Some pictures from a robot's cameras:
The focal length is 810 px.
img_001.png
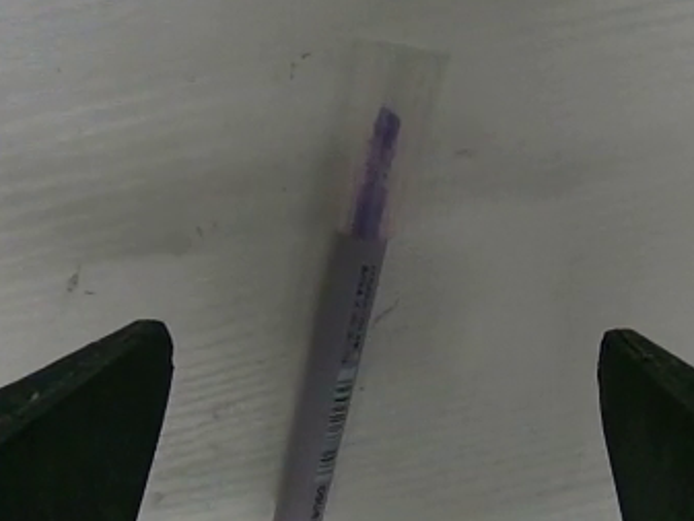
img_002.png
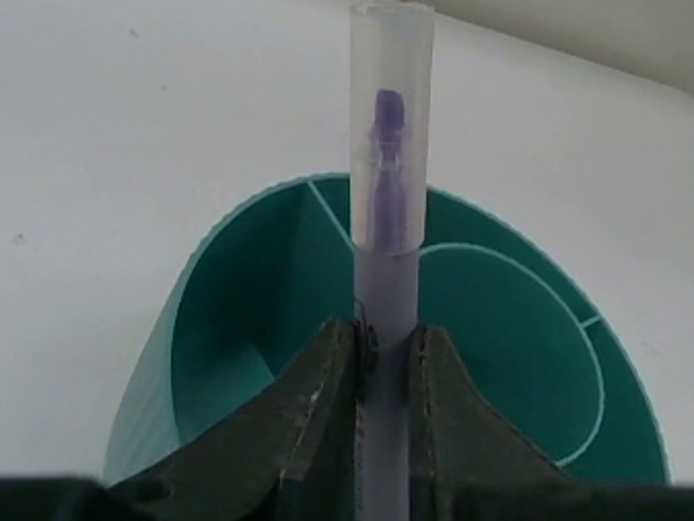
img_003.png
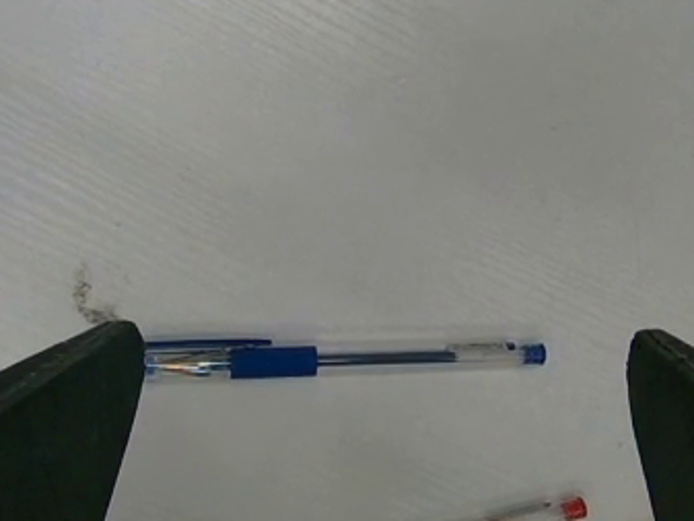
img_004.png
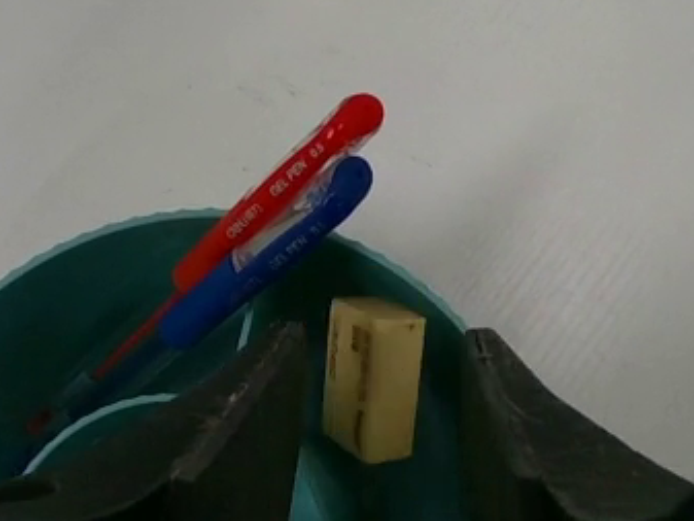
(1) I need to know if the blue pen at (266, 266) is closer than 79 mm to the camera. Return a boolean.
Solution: False
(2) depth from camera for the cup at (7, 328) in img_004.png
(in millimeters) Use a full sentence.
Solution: Measured from the camera, the cup at (7, 328) in img_004.png is 190 mm away.
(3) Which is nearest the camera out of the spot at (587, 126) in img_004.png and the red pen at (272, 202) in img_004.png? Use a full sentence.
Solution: Comparing the spot at (587, 126) in img_004.png with the red pen at (272, 202) in img_004.png, the nearer to the camera is the red pen at (272, 202) in img_004.png.
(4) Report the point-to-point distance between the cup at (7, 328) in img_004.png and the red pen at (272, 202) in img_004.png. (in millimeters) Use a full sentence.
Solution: A straight line from the cup at (7, 328) in img_004.png to the red pen at (272, 202) in img_004.png would be 76 mm long.
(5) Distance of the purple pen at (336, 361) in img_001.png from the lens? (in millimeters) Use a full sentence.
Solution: The purple pen at (336, 361) in img_001.png is at a depth of 176 mm.
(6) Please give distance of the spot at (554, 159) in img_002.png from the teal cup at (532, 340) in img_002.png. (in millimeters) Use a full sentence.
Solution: From the spot at (554, 159) in img_002.png to the teal cup at (532, 340) in img_002.png it is 280 mm.
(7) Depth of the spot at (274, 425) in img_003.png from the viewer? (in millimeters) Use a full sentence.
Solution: Measured from the camera, the spot at (274, 425) in img_003.png is 282 mm away.
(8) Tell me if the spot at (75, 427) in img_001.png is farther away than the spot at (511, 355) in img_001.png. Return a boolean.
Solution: False
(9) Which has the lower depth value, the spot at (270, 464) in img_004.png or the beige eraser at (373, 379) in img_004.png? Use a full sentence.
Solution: Out of the spot at (270, 464) in img_004.png and the beige eraser at (373, 379) in img_004.png, closest to the camera is the spot at (270, 464) in img_004.png.
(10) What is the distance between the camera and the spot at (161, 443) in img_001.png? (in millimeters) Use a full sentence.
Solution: The camera is separated from the spot at (161, 443) in img_001.png by 185 mm.
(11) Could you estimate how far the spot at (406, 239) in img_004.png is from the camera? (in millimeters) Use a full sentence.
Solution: Looking through the camera, the spot at (406, 239) in img_004.png is about 274 mm away.
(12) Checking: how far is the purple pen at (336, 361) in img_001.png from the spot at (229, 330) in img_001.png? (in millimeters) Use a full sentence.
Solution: Measured in 3D, the distance from the purple pen at (336, 361) in img_001.png to the spot at (229, 330) in img_001.png is 24 mm.
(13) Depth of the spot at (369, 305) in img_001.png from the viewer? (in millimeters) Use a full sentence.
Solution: The spot at (369, 305) in img_001.png is at a depth of 174 mm.
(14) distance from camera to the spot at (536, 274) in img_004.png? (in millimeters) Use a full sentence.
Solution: The spot at (536, 274) in img_004.png is at a depth of 269 mm.
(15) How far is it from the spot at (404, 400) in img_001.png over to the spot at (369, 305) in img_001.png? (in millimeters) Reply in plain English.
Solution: Straight-line distance, the spot at (404, 400) in img_001.png to the spot at (369, 305) in img_001.png: 28 mm.
